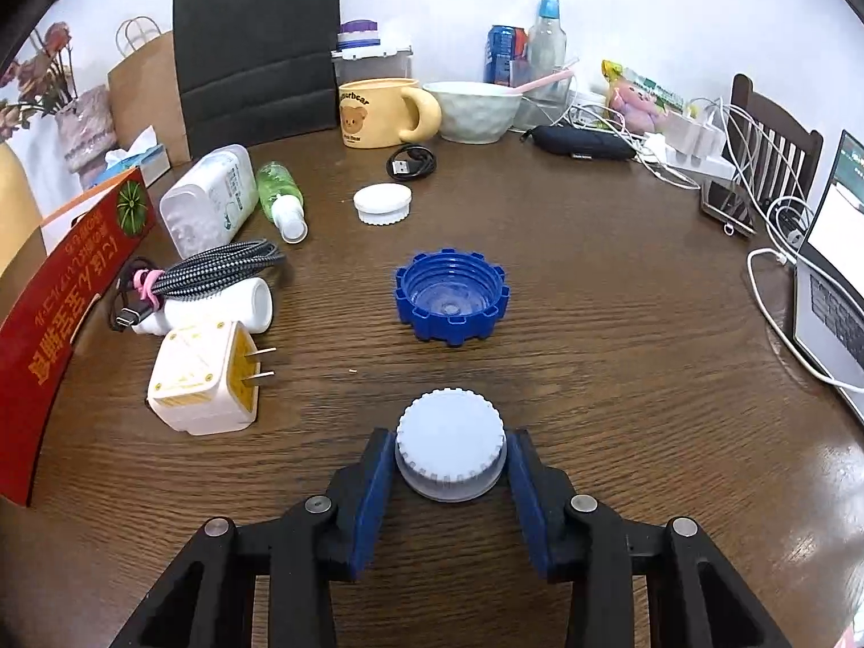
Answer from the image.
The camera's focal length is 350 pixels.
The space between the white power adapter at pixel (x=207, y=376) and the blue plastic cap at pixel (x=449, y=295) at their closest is 5.7 centimeters.
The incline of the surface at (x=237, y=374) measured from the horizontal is 85 degrees.
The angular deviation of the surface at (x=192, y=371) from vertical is 89 degrees.
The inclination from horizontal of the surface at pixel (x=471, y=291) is 6 degrees.
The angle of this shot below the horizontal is 47 degrees.
